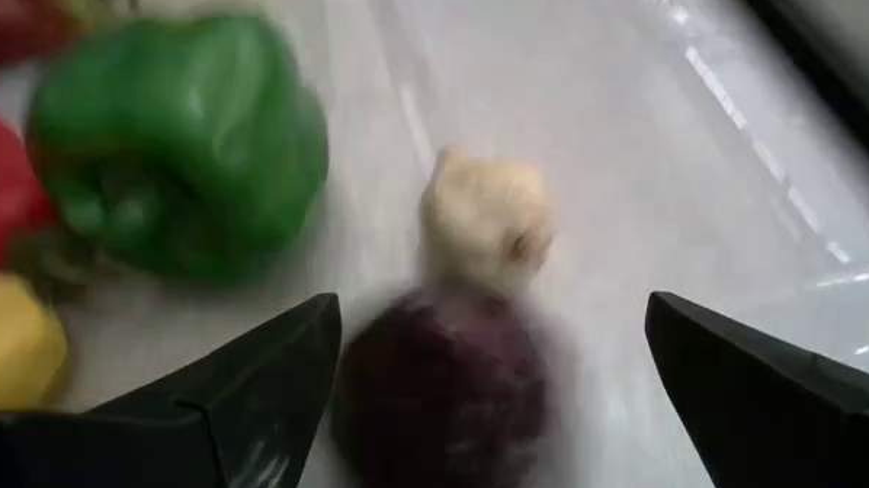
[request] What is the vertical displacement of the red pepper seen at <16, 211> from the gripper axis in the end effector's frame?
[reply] up: 1.3 centimetres
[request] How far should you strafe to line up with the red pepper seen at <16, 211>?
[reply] left: 14.3 centimetres
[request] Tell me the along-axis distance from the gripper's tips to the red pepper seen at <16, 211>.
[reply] 3.9 centimetres
